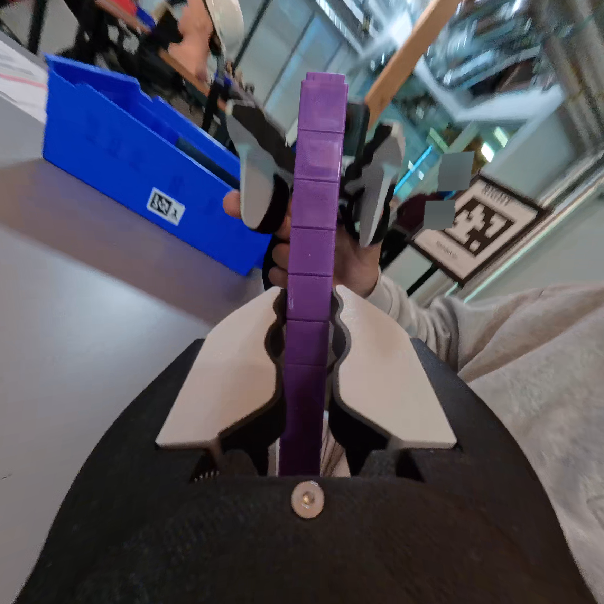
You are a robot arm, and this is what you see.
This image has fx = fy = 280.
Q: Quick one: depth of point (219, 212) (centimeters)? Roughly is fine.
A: 37
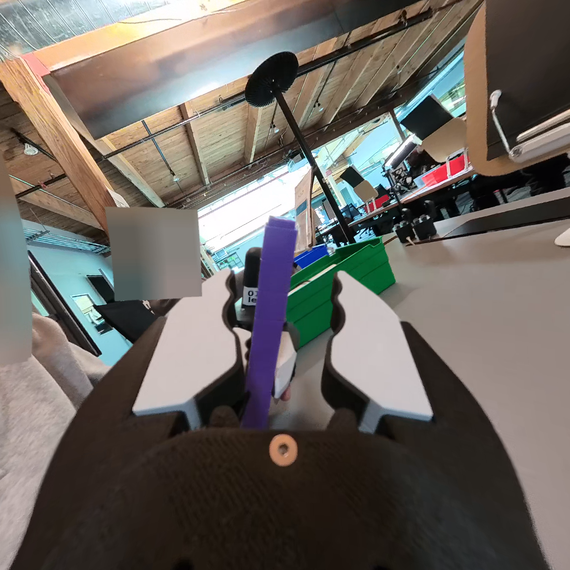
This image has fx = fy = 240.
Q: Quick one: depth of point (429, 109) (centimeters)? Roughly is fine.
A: 161
